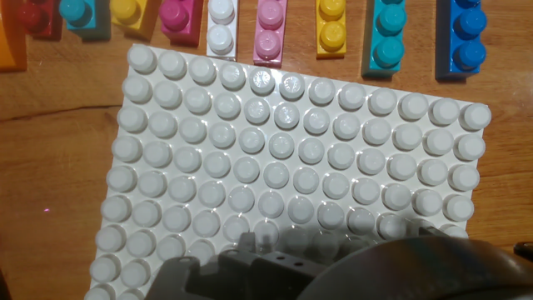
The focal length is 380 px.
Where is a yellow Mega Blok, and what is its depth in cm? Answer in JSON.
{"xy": [134, 12], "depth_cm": 37.8}
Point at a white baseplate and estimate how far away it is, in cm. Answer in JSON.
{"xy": [310, 224], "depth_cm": 39.9}
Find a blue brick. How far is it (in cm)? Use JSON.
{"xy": [461, 17], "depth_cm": 37.3}
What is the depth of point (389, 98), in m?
0.387
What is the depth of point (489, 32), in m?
0.423
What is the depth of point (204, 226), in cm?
39.0
